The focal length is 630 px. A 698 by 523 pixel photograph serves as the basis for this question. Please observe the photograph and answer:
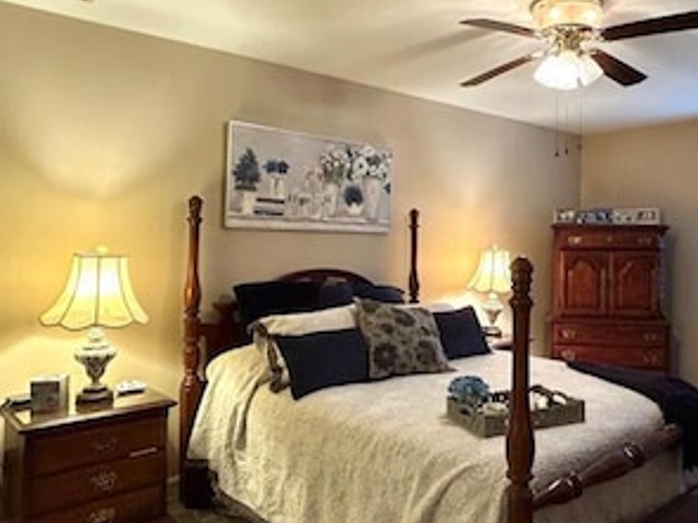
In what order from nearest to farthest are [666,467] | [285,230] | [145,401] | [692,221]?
[666,467] → [145,401] → [285,230] → [692,221]

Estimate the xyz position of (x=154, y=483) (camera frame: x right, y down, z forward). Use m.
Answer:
(-0.86, 1.02, 3.17)

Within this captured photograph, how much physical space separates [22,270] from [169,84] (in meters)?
1.21

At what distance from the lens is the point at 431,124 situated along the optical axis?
15.5 ft

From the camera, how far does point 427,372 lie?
10.7ft

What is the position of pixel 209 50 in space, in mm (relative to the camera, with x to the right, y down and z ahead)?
(-762, -1226, 3747)

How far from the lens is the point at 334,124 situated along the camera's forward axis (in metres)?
4.24

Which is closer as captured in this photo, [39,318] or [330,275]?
[39,318]

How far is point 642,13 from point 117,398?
10.1 ft

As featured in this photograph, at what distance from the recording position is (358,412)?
2655 millimetres

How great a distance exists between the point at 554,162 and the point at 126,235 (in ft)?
12.8

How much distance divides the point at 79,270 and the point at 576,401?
2278 millimetres

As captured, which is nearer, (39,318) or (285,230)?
(39,318)

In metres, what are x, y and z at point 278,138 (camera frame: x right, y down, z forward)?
(-0.40, -0.77, 3.97)

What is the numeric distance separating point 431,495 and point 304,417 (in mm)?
846

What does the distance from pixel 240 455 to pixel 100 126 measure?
1814 mm

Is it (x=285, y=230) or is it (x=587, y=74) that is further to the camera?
(x=285, y=230)

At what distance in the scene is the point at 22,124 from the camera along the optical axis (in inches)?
128

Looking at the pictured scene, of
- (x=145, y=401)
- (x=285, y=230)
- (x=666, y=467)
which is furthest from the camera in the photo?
(x=285, y=230)

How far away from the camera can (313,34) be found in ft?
11.0

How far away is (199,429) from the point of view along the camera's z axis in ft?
11.5

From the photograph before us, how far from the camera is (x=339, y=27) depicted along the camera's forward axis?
10.5 ft

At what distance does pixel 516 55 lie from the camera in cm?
353
